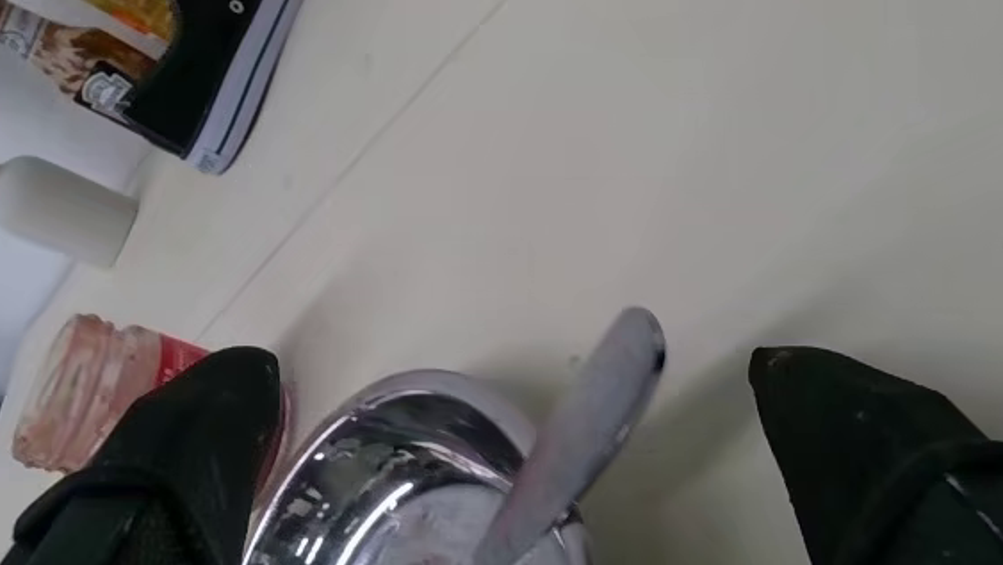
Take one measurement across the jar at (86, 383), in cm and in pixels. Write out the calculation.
Real size ≈ 6.3 cm
Endpoints: (13, 450), (145, 330)
Apparent size = √((145 - 13)² + (450 - 330)²) = 178 px
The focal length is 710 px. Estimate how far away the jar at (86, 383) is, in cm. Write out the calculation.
Depth = focal length × real size / apparent size = 710 × 6.3 / 178 = 25.1 cm
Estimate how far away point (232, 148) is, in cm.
46.8
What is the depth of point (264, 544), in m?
0.202
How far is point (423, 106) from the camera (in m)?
0.290
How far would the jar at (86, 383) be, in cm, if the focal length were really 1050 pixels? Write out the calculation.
Depth = focal length × real size / apparent size = 1050 × 6.3 / 178 = 37.2 cm
